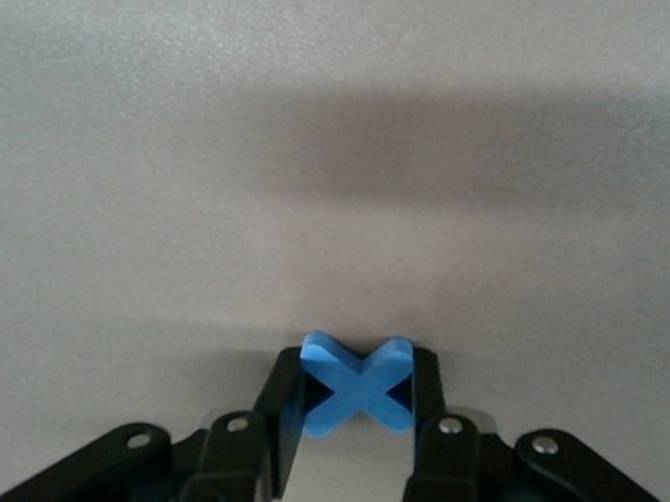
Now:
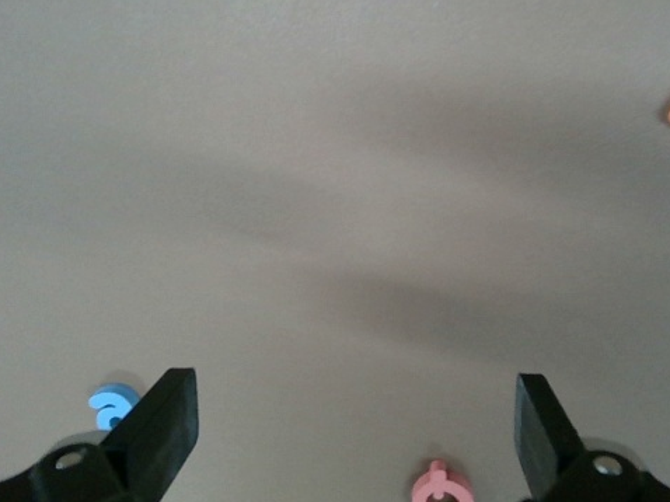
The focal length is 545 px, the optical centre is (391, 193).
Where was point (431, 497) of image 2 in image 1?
out of view
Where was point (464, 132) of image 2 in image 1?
[422, 141]
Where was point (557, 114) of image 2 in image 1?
[562, 86]
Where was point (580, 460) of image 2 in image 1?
on the gripper
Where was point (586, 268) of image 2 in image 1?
[650, 318]
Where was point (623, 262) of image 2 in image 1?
out of view
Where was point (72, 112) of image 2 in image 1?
out of view
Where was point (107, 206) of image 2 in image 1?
out of view
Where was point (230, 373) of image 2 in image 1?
out of view
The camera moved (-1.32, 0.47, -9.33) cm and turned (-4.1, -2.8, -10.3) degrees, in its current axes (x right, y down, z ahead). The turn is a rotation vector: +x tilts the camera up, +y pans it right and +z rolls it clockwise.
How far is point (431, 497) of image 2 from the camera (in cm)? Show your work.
Match in image 1: out of view, so can't triangulate
Depth by eye ≈ 29.1 cm
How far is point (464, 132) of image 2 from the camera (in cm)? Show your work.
Match in image 1: (422, 141)
Lens distortion: small
Corrected for the turn = (422, 141) rotated by (4.1, 2.8, 10.3) degrees = (462, 110)
Shift in y = 110 - 132 = -22 px
Pixels from centre = 110 - 193 = -83 px
Depth = (focal length · move down - pixels from centre · move ahead) / shift = (545 · 0.47 - (-83) · (-9.33)) / (-22) = (256.15 - 774.39) / (-22) = -518.24 / (-22) = 23.6 cm
